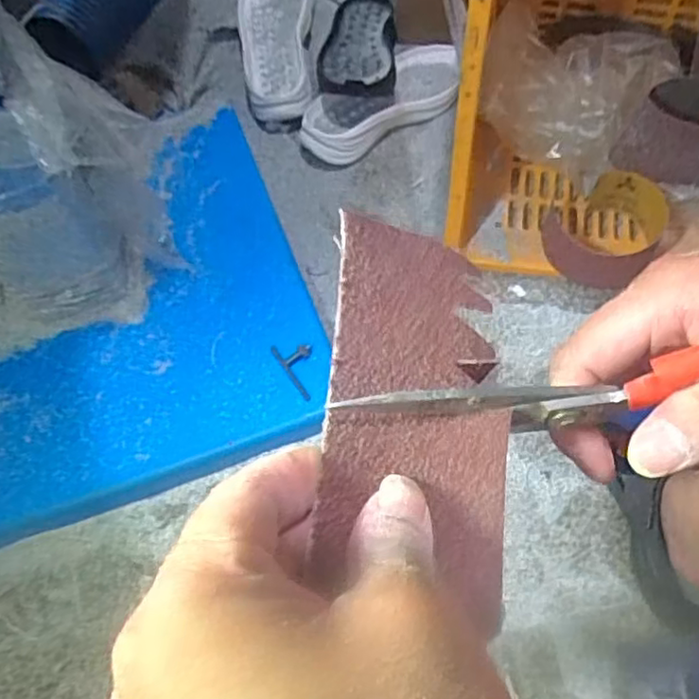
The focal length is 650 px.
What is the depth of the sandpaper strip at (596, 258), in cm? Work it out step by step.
Opposite edges: (540, 225), (669, 225)
True size ≈ 16.4 cm
Apparent size = 669 - 540 = 129 px
Distance from the camera = focal length * true size / apparent size = 650 * 16.4 / 129 = 82.6 cm
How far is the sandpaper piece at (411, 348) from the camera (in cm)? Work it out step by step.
Opposite edges: (368, 215), (333, 591)
True size ≈ 11.5 cm
Apparent size = sqrt((368 - 333)^2 + (591 - 215)^2) = 378 px
Distance from the camera = focal length * true size / apparent size = 650 * 11.5 / 378 = 19.8 cm
